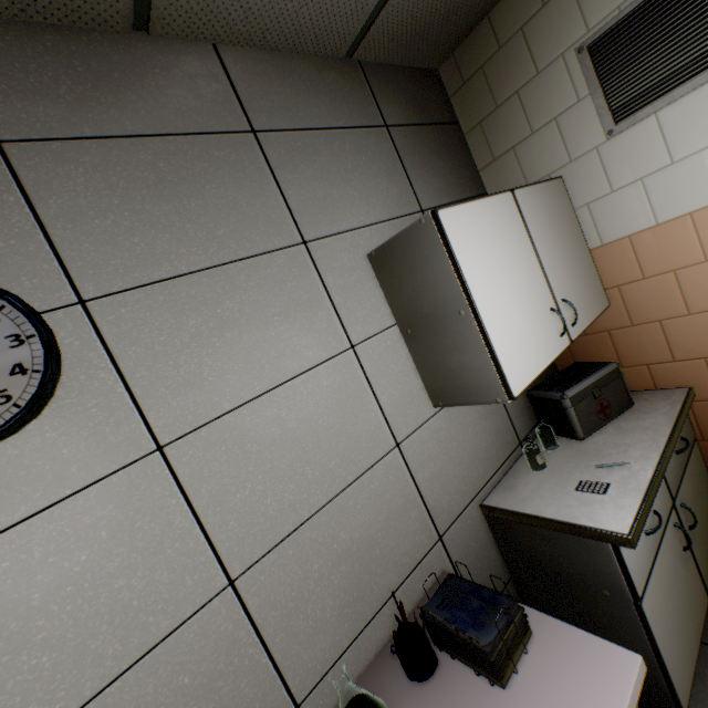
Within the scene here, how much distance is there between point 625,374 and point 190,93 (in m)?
2.69

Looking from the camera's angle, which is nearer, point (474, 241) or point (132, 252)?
point (132, 252)

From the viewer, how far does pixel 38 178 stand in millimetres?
1029

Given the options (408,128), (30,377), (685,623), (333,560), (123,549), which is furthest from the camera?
(408,128)

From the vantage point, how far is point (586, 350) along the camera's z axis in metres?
2.30

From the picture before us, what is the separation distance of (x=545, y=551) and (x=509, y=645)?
60 centimetres

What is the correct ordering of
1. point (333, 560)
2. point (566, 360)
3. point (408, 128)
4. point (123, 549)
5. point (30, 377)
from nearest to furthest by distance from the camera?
point (30, 377), point (123, 549), point (333, 560), point (408, 128), point (566, 360)

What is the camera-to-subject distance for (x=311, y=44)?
1642 millimetres

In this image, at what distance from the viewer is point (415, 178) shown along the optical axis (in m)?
1.98

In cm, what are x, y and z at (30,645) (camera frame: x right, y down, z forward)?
(-79, 71, 86)

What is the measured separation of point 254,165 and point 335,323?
0.71m

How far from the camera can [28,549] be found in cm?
89

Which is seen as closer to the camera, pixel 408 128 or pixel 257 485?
pixel 257 485

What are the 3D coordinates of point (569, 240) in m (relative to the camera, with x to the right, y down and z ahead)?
(1.16, -0.61, 1.91)

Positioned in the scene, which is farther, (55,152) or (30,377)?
(55,152)

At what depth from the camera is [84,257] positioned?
3.48 feet

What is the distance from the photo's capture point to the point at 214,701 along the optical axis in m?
1.05

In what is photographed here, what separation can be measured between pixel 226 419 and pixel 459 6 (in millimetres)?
2324

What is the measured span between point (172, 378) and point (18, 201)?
2.09 ft

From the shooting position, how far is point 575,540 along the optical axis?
56.4 inches

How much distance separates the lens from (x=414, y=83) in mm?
2125

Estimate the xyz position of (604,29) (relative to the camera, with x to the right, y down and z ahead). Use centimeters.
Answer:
(118, -153, 167)

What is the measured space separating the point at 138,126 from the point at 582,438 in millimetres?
2413
